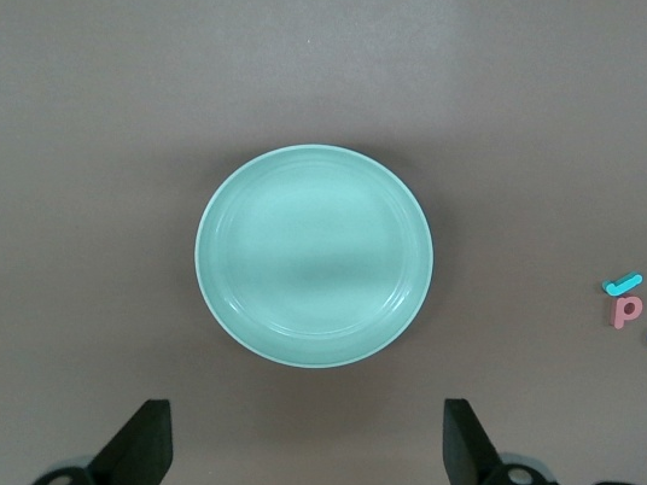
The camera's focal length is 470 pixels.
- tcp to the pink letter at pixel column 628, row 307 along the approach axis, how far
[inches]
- 10.6 in
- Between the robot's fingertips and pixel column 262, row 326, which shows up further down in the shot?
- the robot's fingertips
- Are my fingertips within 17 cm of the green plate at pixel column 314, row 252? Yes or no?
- no
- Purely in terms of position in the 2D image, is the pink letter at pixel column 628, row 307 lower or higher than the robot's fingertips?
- higher
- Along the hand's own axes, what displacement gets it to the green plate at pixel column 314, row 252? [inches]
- 0.4 in to the left, 0.9 in up and 9.8 in forward
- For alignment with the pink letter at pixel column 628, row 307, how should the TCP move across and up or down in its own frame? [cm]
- 28.2 cm to the right and 3.1 cm down
